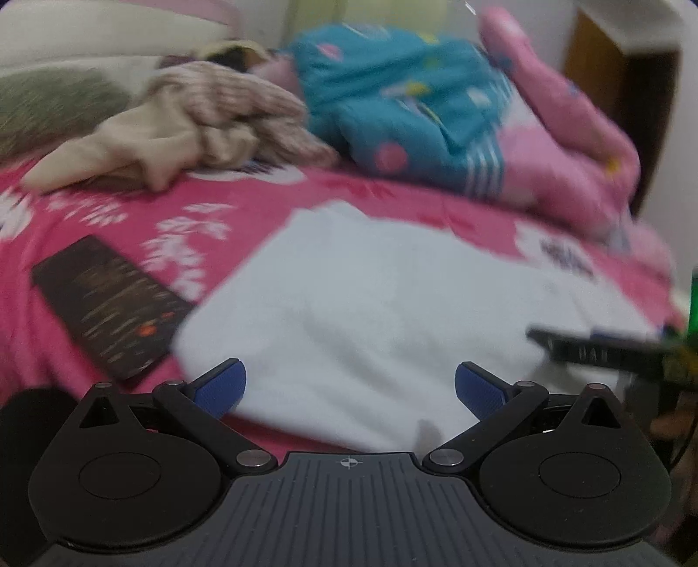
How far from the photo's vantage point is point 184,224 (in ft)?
0.905

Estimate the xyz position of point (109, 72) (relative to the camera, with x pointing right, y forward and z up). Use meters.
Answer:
(-0.703, 0.593, 0.627)

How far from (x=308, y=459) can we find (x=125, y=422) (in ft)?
0.157

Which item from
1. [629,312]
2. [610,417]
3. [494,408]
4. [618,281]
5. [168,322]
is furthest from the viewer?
[618,281]

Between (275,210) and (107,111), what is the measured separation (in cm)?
51.8

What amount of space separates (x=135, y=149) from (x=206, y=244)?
0.170 m

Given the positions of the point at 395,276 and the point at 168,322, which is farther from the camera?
the point at 395,276

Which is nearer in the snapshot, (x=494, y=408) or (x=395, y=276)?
(x=494, y=408)

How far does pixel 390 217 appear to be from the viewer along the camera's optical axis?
17.16 inches

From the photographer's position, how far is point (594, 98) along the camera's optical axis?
5.704 ft

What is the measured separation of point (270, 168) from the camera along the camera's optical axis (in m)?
0.508

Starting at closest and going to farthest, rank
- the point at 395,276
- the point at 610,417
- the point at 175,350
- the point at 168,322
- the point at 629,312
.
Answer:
1. the point at 610,417
2. the point at 175,350
3. the point at 168,322
4. the point at 395,276
5. the point at 629,312

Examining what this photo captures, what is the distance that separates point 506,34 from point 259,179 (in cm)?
84.6

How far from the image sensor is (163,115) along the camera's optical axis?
0.321 meters

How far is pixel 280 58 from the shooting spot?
2.400ft

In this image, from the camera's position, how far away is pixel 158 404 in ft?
0.254

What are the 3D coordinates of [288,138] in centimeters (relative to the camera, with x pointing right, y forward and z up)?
(-10.5, 51.5, 25.6)

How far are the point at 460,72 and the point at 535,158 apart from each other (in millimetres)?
328

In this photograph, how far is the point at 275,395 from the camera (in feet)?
0.484

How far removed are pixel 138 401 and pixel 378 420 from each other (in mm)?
113

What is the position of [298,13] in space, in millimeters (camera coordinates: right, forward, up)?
(-358, 1664, 1917)

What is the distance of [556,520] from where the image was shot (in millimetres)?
37
